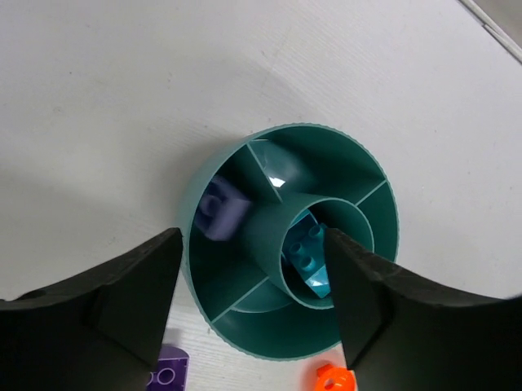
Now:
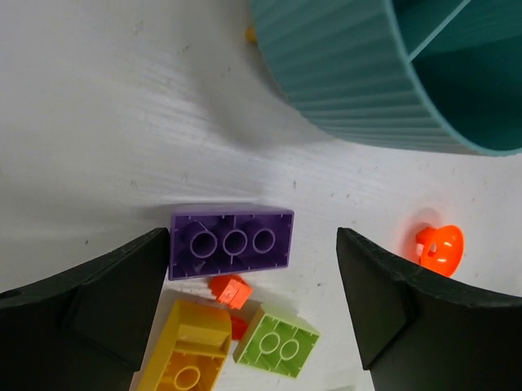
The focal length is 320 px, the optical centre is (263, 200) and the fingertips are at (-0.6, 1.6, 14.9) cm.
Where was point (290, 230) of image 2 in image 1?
[186, 369]
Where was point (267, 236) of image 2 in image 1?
[172, 372]
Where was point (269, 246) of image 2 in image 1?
[171, 379]
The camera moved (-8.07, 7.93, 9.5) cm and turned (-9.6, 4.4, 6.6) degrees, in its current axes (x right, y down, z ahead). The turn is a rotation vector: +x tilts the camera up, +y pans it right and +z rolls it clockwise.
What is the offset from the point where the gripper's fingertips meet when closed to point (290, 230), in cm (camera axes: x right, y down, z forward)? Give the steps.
Same point in image 1: (186, 369)
Lens distortion: small
Without the rotation = (186, 369) rotated by (9.6, -4.4, -6.6) degrees = (182, 316)
Shift in x = 182 - 290 = -108 px
Pixels from centre = 182 - 263 = -81 px
Depth = (focal length * move right - pixels from centre * move ahead) / shift = (320 * (-8.07) - (-81) * 9.5) / (-108) = (-2582.4 - (-769.5)) / (-108) = -1812.9 / (-108) = 16.8 cm
Right of the camera = (x - centre x) * depth / focal length = (290 - 263) * 16.8 / 320 = 1.4 cm
Down from the camera = (y - centre y) * depth / focal length = (230 - 200) * 16.8 / 320 = 1.6 cm
Offset = (right, down, depth) - fingertips = (1.4, 1.6, 16.8) - (-0.6, 1.6, 14.9) = (2.0, 0.0, 1.9) cm
Between the fingers? maybe
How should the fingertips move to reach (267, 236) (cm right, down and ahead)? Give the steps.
Same point in image 1: (172, 372)
Lens distortion: small
Without the rotation = (172, 372) rotated by (9.6, -4.4, -6.6) degrees = (169, 321)
Shift in x = 169 - 267 = -98 px
Pixels from centre = 169 - 263 = -94 px
Depth = (focal length * move right - pixels from centre * move ahead) / shift = (320 * (-8.07) - (-94) * 9.5) / (-98) = (-2582.4 - (-893)) / (-98) = -1689.4 / (-98) = 17.2 cm
Right of the camera = (x - centre x) * depth / focal length = (267 - 263) * 17.2 / 320 = 0.2 cm
Down from the camera = (y - centre y) * depth / focal length = (236 - 200) * 17.2 / 320 = 1.9 cm
Offset = (right, down, depth) - fingertips = (0.2, 1.9, 17.2) - (-0.6, 1.6, 14.9) = (0.8, 0.3, 2.3) cm
Between the fingers? no
